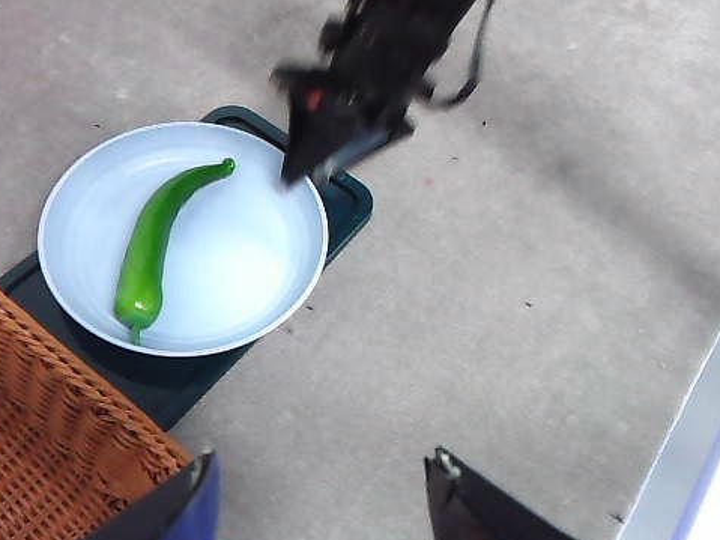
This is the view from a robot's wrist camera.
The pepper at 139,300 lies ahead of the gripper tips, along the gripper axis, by 13 inches.
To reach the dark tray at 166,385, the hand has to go left.
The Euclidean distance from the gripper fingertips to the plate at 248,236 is 16 inches.
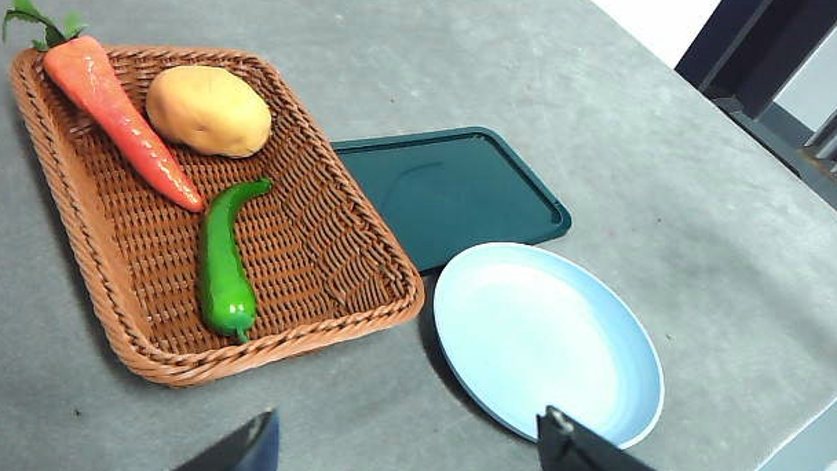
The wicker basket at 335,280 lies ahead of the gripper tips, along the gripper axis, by 13 inches.
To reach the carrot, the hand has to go left.
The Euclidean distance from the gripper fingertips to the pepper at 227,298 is 11 inches.
